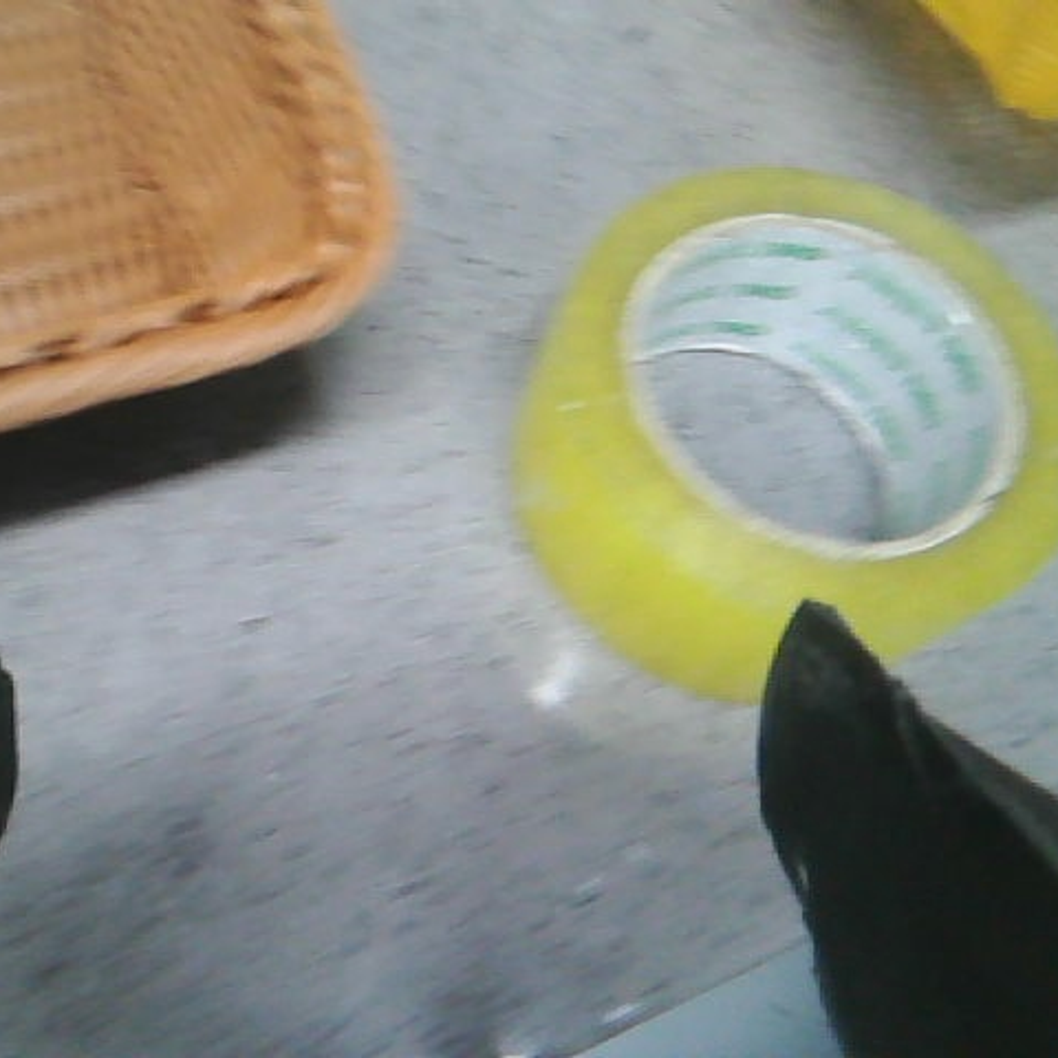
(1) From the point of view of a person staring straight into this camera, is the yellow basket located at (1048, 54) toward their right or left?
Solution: left
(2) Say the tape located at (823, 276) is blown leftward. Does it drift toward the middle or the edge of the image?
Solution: the middle
